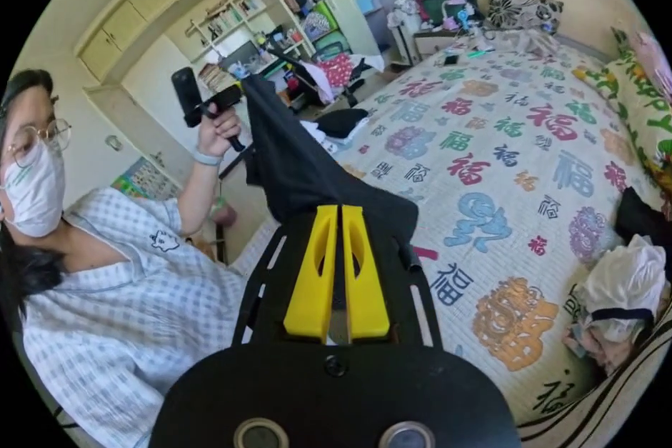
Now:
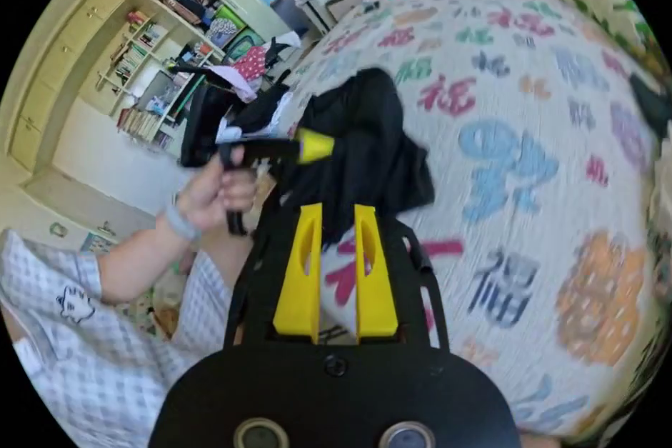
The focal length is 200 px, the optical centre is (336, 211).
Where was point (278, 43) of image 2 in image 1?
[365, 63]
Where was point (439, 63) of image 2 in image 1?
[474, 142]
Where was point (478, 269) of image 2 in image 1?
[440, 269]
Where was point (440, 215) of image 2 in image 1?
[431, 236]
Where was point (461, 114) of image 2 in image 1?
[469, 185]
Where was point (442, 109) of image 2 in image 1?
[460, 178]
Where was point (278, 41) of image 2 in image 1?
[365, 61]
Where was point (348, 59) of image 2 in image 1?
[417, 109]
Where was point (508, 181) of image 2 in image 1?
[475, 231]
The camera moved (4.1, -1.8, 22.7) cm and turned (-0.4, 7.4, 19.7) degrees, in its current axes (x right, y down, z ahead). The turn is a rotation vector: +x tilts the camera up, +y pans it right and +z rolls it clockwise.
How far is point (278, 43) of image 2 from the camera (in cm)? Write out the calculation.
Match in image 1: (365, 63)
Lens distortion: too large to triangulate
Depth ≈ 90.0 cm
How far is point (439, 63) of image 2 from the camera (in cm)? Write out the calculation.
Match in image 1: (474, 142)
Lens distortion: too large to triangulate
Depth ≈ 32.1 cm
